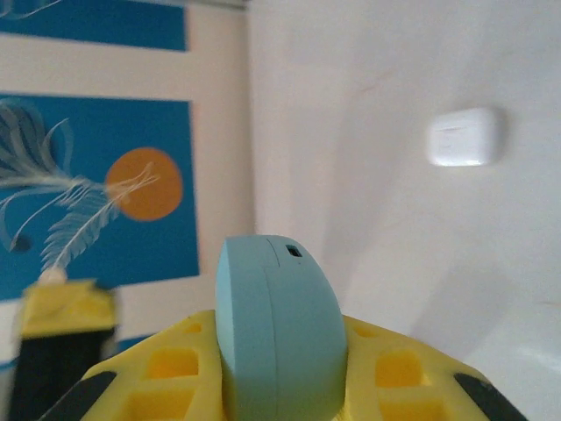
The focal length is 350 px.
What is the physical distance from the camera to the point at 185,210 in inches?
31.71

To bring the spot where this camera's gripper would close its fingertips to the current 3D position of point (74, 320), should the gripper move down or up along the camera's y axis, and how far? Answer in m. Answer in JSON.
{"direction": "down", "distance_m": 0.031}

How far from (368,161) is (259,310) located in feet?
1.193

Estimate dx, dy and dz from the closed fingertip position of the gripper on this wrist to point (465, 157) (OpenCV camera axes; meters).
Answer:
(0.144, -0.075, 0.172)

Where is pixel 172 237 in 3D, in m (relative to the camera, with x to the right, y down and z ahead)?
(-0.247, 0.062, 0.800)

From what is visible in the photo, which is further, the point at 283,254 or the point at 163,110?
the point at 163,110

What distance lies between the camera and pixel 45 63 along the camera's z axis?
0.674m

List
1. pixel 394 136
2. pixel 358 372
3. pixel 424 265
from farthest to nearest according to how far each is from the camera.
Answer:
pixel 394 136
pixel 424 265
pixel 358 372

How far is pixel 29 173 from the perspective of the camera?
26.85 inches

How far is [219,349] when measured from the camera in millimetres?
73

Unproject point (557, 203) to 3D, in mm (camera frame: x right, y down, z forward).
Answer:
(185, -4, 225)

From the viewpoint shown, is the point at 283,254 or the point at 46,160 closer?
the point at 283,254

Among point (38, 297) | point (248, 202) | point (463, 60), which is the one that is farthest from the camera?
point (248, 202)

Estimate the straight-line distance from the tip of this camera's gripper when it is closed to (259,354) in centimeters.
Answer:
2.7

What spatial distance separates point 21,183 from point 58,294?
24.48 inches

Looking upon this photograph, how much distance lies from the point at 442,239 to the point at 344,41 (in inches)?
10.97

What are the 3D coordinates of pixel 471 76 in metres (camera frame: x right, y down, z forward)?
(0.156, -0.108, 0.276)

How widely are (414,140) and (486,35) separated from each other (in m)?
0.104

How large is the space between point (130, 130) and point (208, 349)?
768 millimetres

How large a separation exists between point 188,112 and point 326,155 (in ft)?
1.400

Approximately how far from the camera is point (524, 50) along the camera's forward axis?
0.238 meters

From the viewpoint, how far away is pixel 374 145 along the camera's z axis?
0.395 m

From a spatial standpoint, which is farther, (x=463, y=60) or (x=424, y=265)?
(x=424, y=265)

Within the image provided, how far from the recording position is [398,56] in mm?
350

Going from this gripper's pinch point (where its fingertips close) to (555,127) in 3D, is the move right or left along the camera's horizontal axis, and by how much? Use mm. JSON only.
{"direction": "right", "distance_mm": 180}

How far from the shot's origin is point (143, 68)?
743 millimetres

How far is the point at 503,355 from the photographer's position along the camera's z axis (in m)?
0.267
